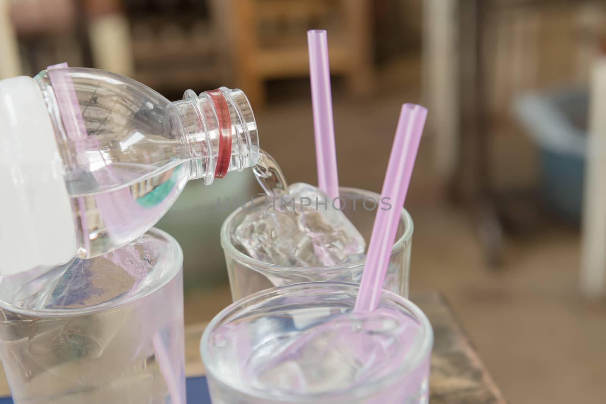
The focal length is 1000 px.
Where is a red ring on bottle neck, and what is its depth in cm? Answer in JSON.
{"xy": [222, 133], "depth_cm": 34.0}
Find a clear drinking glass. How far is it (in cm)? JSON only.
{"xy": [347, 272], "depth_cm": 33.7}
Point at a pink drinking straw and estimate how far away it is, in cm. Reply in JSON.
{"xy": [397, 202], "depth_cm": 30.7}
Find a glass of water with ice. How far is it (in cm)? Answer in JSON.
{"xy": [310, 240], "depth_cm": 37.9}
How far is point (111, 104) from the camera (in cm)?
33.8
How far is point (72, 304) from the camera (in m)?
0.328
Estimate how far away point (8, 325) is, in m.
0.330
